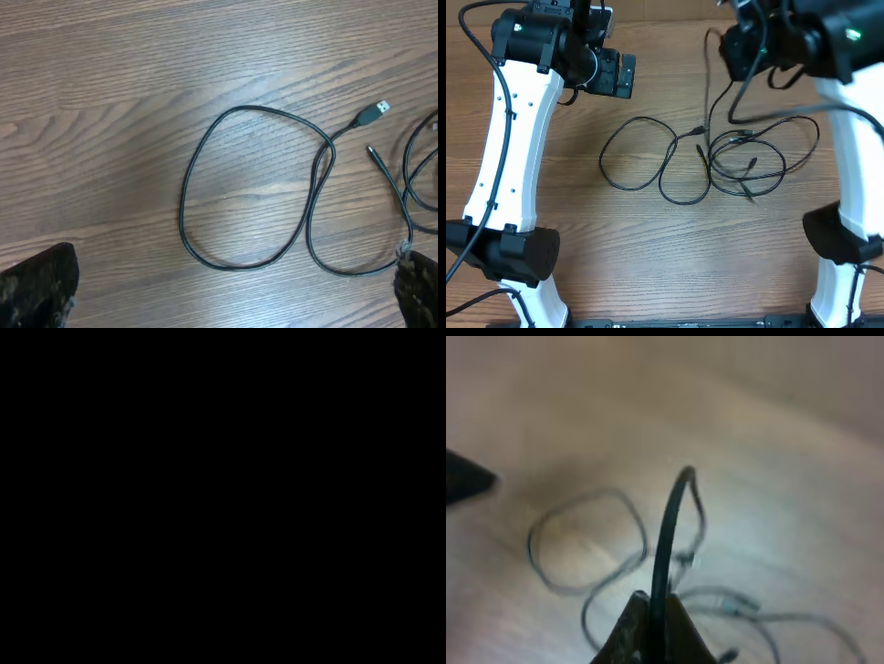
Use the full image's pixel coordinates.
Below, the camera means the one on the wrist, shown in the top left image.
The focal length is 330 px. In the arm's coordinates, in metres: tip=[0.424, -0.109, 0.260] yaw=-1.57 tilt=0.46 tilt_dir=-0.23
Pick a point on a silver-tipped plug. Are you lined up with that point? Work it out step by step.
Silver-tipped plug: at (376, 110)
Where the gripper would land: (214, 176)
Offset right in the image ≈ 0.179 m
Offset up in the image ≈ 0.075 m
Image right, in the arm's axes = (cos(yaw), sin(yaw)) = (cos(-1.57), sin(-1.57)) = (0.001, -1.000)
Image up, in the arm's axes = (-sin(yaw), cos(yaw)) = (1.000, 0.001)
Move = offset right * image right + offset up * image up = 0.179 * (0.001, -1.000) + 0.075 * (1.000, 0.001) = (0.075, -0.179) m
New position = tip + move = (0.424, -0.109) + (0.075, -0.179) = (0.499, -0.288) m
Distance to move = sqrt(0.075^2 + (-0.179)^2) = 0.194 m
Lined up (within 0.02 m)? 0.194 >= 0.02, so no
